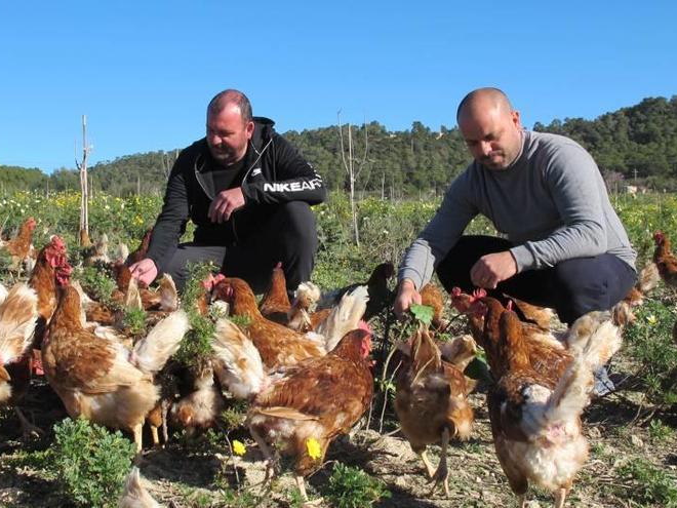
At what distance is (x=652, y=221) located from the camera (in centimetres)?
1630

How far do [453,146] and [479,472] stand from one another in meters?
41.6

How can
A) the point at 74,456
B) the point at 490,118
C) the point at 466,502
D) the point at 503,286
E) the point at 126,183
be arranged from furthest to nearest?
the point at 126,183, the point at 503,286, the point at 490,118, the point at 466,502, the point at 74,456

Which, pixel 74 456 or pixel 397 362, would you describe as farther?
pixel 397 362

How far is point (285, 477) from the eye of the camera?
12.8ft

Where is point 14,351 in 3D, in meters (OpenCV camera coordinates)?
(-2.12, 0.64, 4.32)

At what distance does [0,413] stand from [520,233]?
386cm

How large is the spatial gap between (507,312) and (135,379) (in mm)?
2184

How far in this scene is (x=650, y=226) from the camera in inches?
611

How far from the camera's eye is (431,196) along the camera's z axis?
3020 centimetres

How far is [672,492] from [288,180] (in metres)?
3.93

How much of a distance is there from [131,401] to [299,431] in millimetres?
1029

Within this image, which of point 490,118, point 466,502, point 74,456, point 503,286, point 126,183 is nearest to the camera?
point 74,456

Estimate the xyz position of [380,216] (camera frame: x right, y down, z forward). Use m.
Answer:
(0.91, -0.84, 15.04)

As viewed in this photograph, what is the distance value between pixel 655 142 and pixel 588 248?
2001 inches

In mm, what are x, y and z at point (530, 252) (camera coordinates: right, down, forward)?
(1225, -7, 4427)

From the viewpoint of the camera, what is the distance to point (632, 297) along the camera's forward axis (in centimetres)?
689

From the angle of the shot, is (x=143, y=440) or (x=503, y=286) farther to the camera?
(x=503, y=286)

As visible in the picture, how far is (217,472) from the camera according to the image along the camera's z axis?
140 inches

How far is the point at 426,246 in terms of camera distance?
192 inches

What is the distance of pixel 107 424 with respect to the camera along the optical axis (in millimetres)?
3967

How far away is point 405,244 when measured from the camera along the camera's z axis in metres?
12.7

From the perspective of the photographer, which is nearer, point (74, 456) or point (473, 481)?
point (74, 456)
